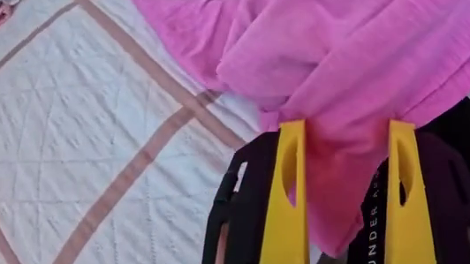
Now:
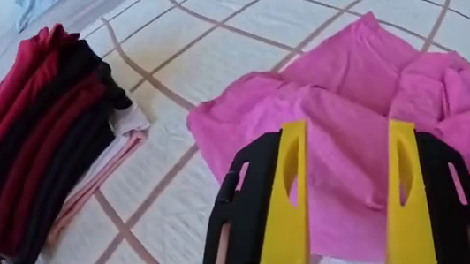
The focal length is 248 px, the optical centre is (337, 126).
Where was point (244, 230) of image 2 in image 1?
on the gripper
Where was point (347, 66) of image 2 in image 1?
out of view
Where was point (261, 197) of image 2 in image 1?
on the gripper
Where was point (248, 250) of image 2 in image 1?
on the gripper
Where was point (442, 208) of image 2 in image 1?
on the gripper
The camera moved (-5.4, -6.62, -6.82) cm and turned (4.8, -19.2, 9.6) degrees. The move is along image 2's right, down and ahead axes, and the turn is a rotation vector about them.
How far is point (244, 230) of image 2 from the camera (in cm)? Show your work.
In image 1: it moves with the camera, so can't triangulate
Estimated depth ≈ 7.0 cm
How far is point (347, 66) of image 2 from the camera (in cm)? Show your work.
In image 1: out of view, so can't triangulate
Estimated depth ≈ 37.2 cm
